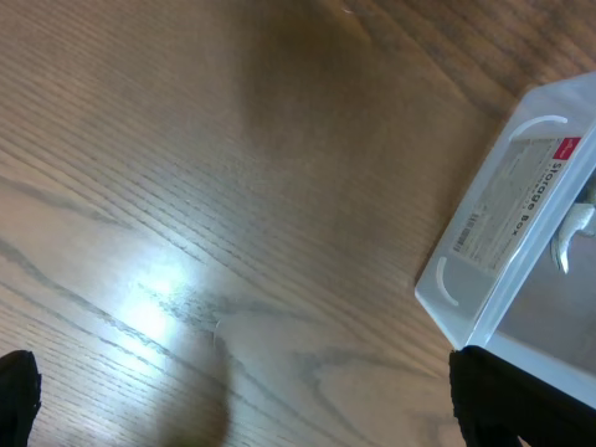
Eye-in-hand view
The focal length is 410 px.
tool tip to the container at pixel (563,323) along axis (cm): 17
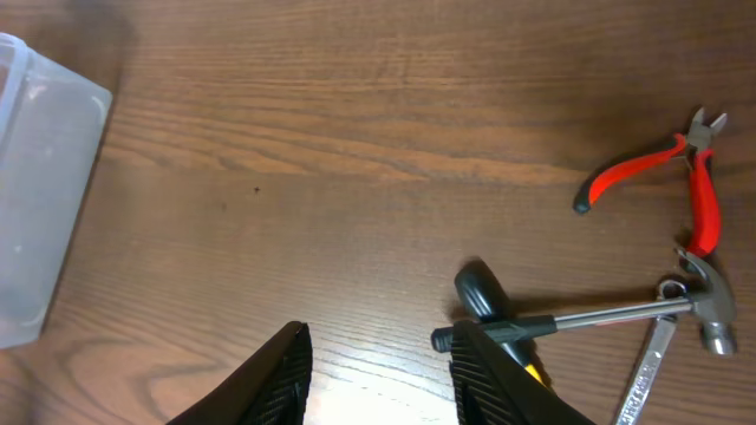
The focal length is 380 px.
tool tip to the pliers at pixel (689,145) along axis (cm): 18
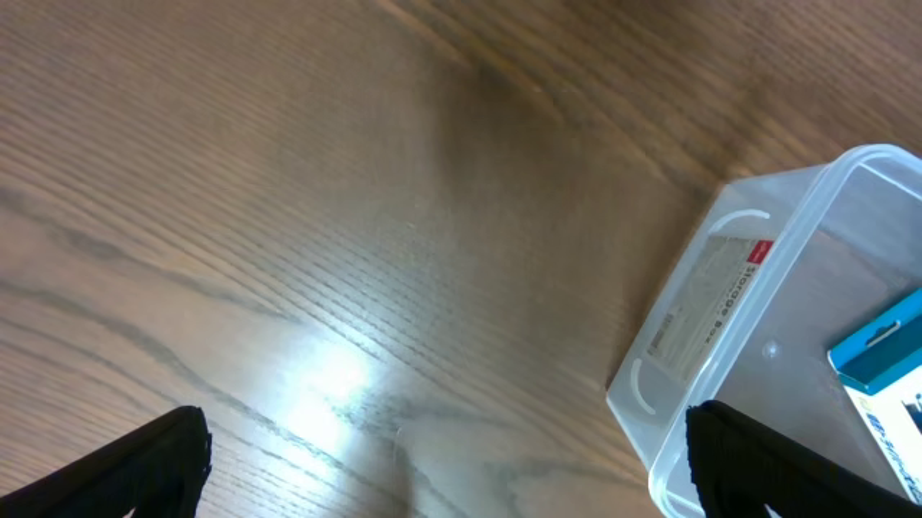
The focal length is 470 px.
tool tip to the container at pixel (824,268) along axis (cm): 20
